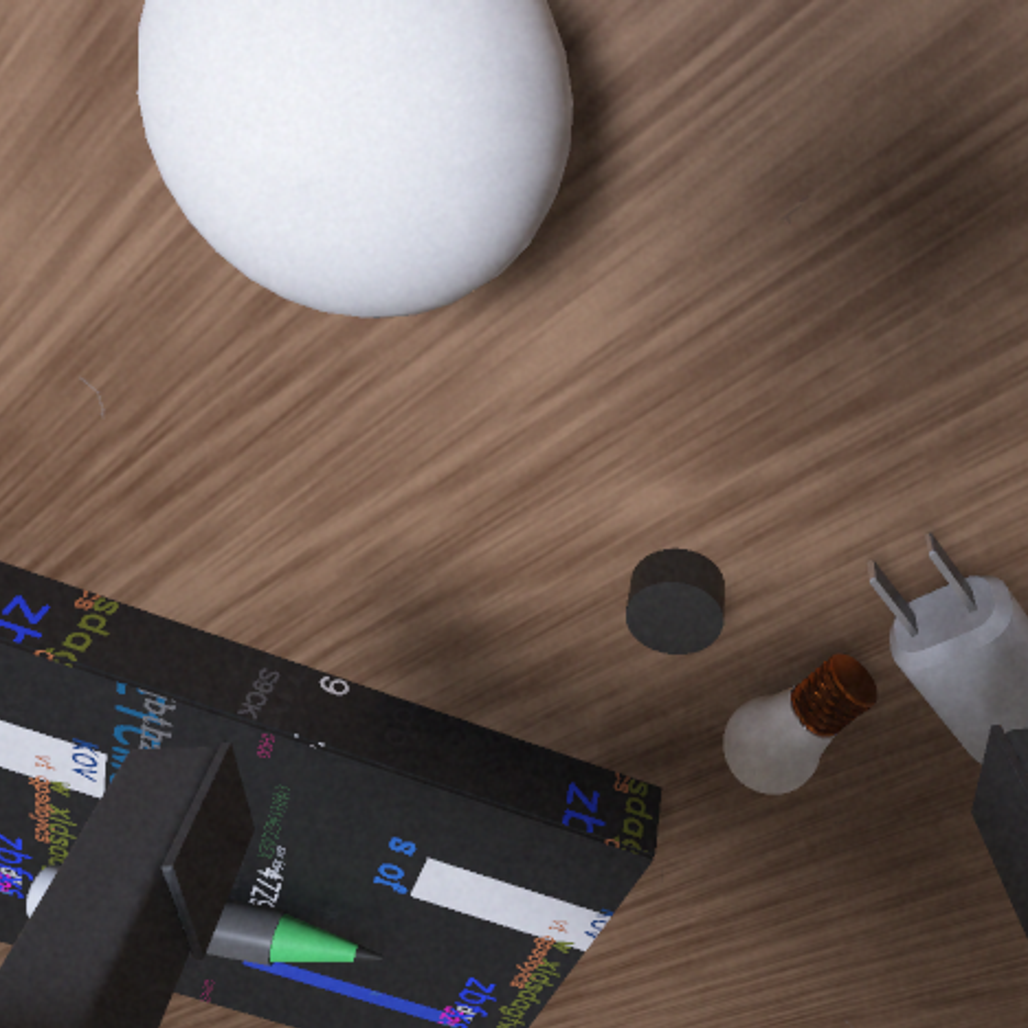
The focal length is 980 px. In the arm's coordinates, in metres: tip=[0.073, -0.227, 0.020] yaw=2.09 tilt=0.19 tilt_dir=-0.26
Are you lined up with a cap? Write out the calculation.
Cap: at (675, 602)
Spot straight below the gripper: (660, 453)
Gap right in the picture ≈ 0.005 m
Gap up in the picture ≈ -0.030 m
Picture right, in the arm's axes = (cos(yaw), sin(yaw)) = (cos(2.09), sin(2.09)) = (-0.496, 0.868)
Picture up, in the arm's axes = (-sin(yaw), cos(yaw)) = (-0.868, -0.496)
Move = gap right · picture right + gap up · picture up = 0.005 · (-0.496, 0.868) + (-0.030) · (-0.868, -0.496) = (0.024, 0.019) m
Target = tip + move = (0.073, -0.227) + (0.024, 0.019) = (0.097, -0.208) m
Distance to move = √(0.024² + 0.019²) = 0.031 m
Lined up (within 0.02 m)? 0.031 ≥ 0.02, so no
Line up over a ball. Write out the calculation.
Ball: at (359, 139)
Spot straight below the gripper: (660, 453)
Gap right in the picture ≈ -0.032 m
Gap up in the picture ≈ 0.076 m
Picture right, in the arm's axes = (cos(yaw), sin(yaw)) = (cos(2.09), sin(2.09)) = (-0.496, 0.868)
Picture up, in the arm's axes = (-sin(yaw), cos(yaw)) = (-0.868, -0.496)
Move = gap right · picture right + gap up · picture up = -0.032 · (-0.496, 0.868) + 0.076 · (-0.868, -0.496) = (-0.050, -0.065) m
Target = tip + move = (0.073, -0.227) + (-0.050, -0.065) = (0.023, -0.292) m
Distance to move = √((-0.050)² + (-0.065)²) = 0.082 m
Lined up already (within 0.02 m)? 0.082 ≥ 0.02, so no
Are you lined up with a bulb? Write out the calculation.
Bulb: at (796, 725)
Spot straight below the gripper: (660, 453)
Gap right in the picture ≈ 0.032 m
Gap up in the picture ≈ -0.059 m
Picture right, in the arm's axes = (cos(yaw), sin(yaw)) = (cos(2.09), sin(2.09)) = (-0.496, 0.868)
Picture up, in the arm's axes = (-sin(yaw), cos(yaw)) = (-0.868, -0.496)
Move = gap right · picture right + gap up · picture up = 0.032 · (-0.496, 0.868) + (-0.059) · (-0.868, -0.496) = (0.035, 0.057) m
Target = tip + move = (0.073, -0.227) + (0.035, 0.057) = (0.108, -0.170) m
Distance to move = √(0.035² + 0.057²) = 0.067 m
Lined up (within 0.02 m)? 0.067 ≥ 0.02, so no
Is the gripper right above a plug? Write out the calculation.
Plug: at (976, 655)
Spot straight below the gripper: (660, 453)
Gap right in the picture ≈ 0.065 m
Gap up in the picture ≈ -0.030 m
Picture right, in the arm's axes = (cos(yaw), sin(yaw)) = (cos(2.09), sin(2.09)) = (-0.496, 0.868)
Picture up, in the arm's axes = (-sin(yaw), cos(yaw)) = (-0.868, -0.496)
Move = gap right · picture right + gap up · picture up = 0.065 · (-0.496, 0.868) + (-0.030) · (-0.868, -0.496) = (-0.006, 0.071) m
Target = tip + move = (0.073, -0.227) + (-0.006, 0.071) = (0.067, -0.156) m
Distance to move = √((-0.006)² + 0.071²) = 0.071 m
Lined up (within 0.02 m)? 0.071 ≥ 0.02, so no
